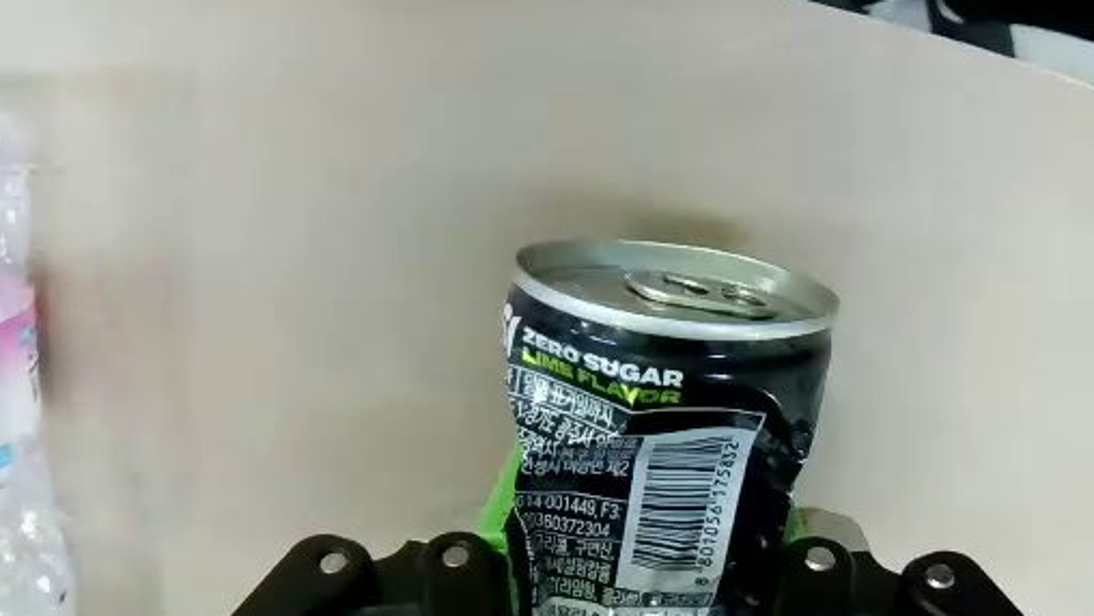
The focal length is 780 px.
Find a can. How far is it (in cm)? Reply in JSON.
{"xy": [666, 362], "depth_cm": 10.1}
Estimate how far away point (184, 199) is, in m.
0.15
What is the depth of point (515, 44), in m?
0.14
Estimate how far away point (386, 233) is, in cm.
14.9
